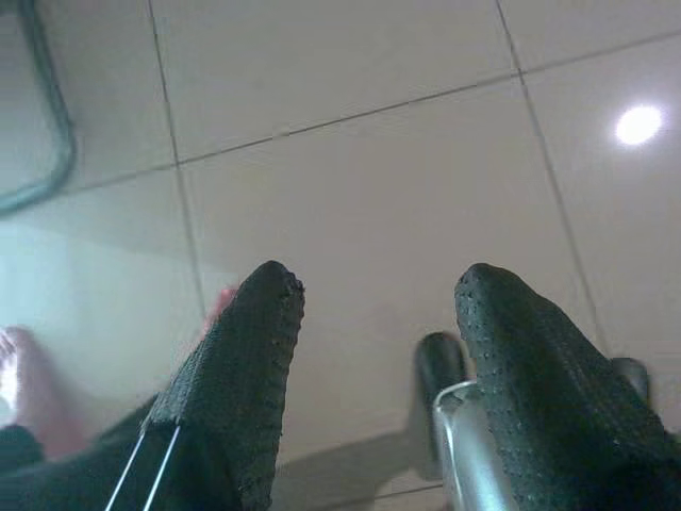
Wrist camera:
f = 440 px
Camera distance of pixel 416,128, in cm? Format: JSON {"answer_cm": 68.6}
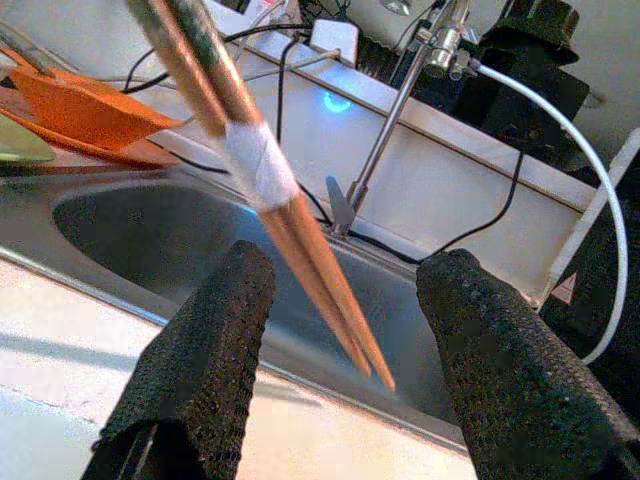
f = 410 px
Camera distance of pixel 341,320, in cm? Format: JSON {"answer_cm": 15.0}
